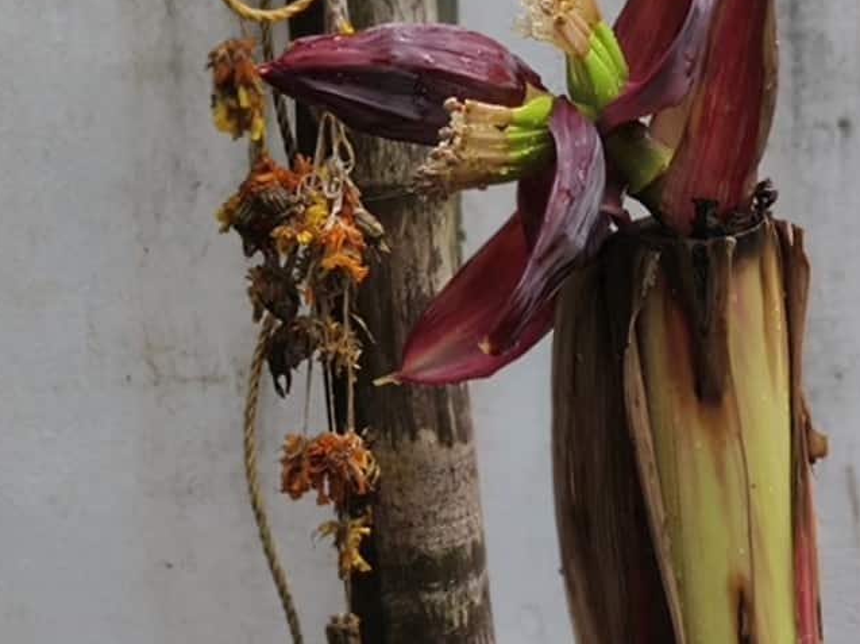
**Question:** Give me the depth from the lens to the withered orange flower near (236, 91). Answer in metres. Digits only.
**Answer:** 1.37

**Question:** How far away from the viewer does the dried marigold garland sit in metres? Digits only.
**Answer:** 1.38

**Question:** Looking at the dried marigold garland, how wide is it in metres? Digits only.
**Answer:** 0.09

